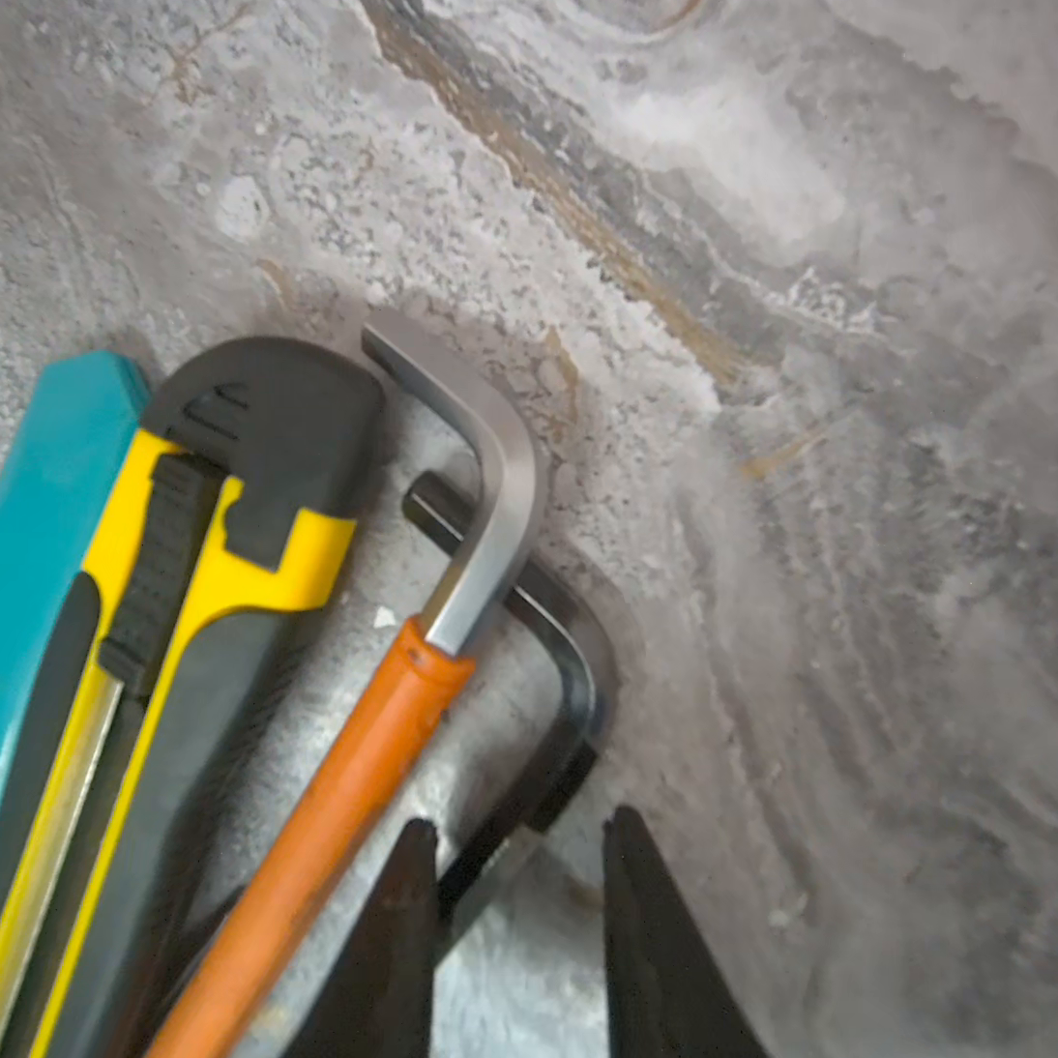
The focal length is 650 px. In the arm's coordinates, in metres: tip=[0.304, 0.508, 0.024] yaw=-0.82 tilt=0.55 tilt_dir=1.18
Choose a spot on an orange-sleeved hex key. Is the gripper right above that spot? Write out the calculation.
Orange-sleeved hex key: at (390, 708)
Spot straight below the gripper: (508, 836)
Gap right in the image ~ -0.014 m
Gap up in the image ~ 0.020 m
Image right, in the arm's axes = (cos(yaw), sin(yaw)) = (cos(-0.82), sin(-0.82)) = (0.682, -0.731)
Image up, in the arm's axes = (-sin(yaw), cos(yaw)) = (0.731, 0.682)
Move = gap right * image right + gap up * image up = -0.014 * (0.682, -0.731) + 0.020 * (0.731, 0.682) = (0.005, 0.024) m
Goal = tip + move = (0.304, 0.508) + (0.005, 0.024) = (0.309, 0.532) m
Length of the move = sqrt(0.005**2 + 0.024**2) = 0.025 m
Lined up (within 0.02 m)? 0.025 >= 0.02, so no
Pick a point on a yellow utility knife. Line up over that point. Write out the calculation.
Yellow utility knife: at (227, 536)
Spot straight below the gripper: (508, 836)
Gap right in the image ~ -0.038 m
Gap up in the image ~ 0.043 m
Image right, in the arm's axes = (cos(yaw), sin(yaw)) = (cos(-0.82), sin(-0.82)) = (0.682, -0.731)
Image up, in the arm's axes = (-sin(yaw), cos(yaw)) = (0.731, 0.682)
Move = gap right * image right + gap up * image up = -0.038 * (0.682, -0.731) + 0.043 * (0.731, 0.682) = (0.006, 0.057) m
Goal = tip + move = (0.304, 0.508) + (0.006, 0.057) = (0.310, 0.565) m
Length of the move = sqrt(0.006**2 + 0.057**2) = 0.057 m
Lined up before the move (within 0.02 m)? 0.057 >= 0.02, so no
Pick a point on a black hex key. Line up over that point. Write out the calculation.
Black hex key: at (559, 657)
Spot straight below the gripper: (508, 836)
Gap right in the image ~ 0.008 m
Gap up in the image ~ 0.026 m
Image right, in the arm's axes = (cos(yaw), sin(yaw)) = (cos(-0.82), sin(-0.82)) = (0.682, -0.731)
Image up, in the arm's axes = (-sin(yaw), cos(yaw)) = (0.731, 0.682)
Move = gap right * image right + gap up * image up = 0.008 * (0.682, -0.731) + 0.026 * (0.731, 0.682) = (0.024, 0.012) m
Goal = tip + move = (0.304, 0.508) + (0.024, 0.012) = (0.328, 0.520) m
Length of the move = sqrt(0.024**2 + 0.012**2) = 0.027 m
Lined up before the move (within 0.02 m)? 0.027 >= 0.02, so no
